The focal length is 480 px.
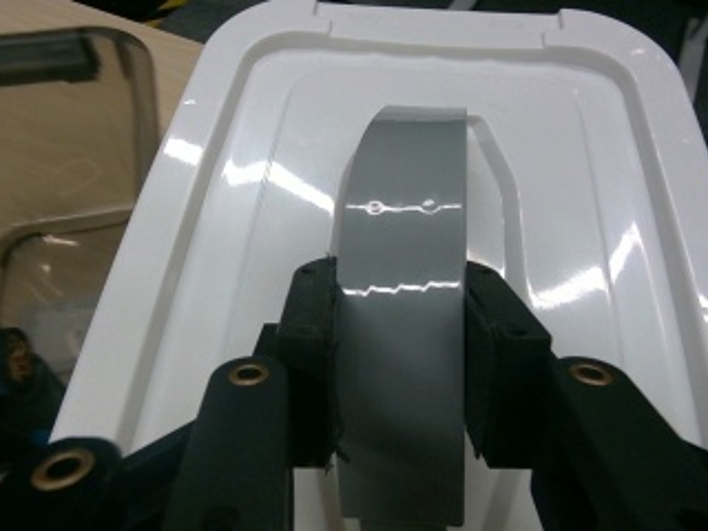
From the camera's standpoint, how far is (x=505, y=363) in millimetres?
71

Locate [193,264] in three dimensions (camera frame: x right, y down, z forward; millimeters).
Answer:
(-49, 0, 147)

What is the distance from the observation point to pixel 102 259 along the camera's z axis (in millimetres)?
328

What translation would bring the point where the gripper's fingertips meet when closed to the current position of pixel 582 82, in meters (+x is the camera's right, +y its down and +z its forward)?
(0.074, -0.072, 0.059)

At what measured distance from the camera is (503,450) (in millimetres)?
75

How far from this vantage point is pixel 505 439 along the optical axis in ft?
0.244

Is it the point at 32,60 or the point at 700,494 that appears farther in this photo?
the point at 32,60

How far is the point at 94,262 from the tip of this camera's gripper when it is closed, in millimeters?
285

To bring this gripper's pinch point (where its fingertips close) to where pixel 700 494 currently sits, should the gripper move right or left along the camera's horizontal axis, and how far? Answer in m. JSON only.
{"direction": "right", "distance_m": 0.026}

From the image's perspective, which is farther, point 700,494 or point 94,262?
point 94,262

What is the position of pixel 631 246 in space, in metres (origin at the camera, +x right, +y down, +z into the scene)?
(0.081, -0.006, 0.140)

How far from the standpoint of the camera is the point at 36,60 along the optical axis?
26.1 centimetres

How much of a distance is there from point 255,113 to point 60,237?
24.1 cm

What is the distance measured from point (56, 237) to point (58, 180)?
0.040 metres

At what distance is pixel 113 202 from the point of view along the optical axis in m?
0.353

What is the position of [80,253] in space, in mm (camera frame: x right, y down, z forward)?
(-189, -8, 330)

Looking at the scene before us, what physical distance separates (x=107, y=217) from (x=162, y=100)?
13.0 centimetres

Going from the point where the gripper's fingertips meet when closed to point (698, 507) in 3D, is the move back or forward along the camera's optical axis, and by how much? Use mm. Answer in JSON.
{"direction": "back", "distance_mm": 67}

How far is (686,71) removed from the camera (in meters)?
1.474

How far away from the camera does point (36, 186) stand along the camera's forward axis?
330mm

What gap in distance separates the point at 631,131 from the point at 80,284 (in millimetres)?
323

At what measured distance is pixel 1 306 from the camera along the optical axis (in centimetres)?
30.6

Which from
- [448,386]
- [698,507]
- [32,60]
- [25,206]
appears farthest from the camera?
[25,206]

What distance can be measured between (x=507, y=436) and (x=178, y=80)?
0.445 metres

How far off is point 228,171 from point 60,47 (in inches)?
6.82

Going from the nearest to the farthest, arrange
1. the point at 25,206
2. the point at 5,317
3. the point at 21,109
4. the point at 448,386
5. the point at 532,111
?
the point at 448,386
the point at 532,111
the point at 21,109
the point at 5,317
the point at 25,206

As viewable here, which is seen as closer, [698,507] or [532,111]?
[698,507]
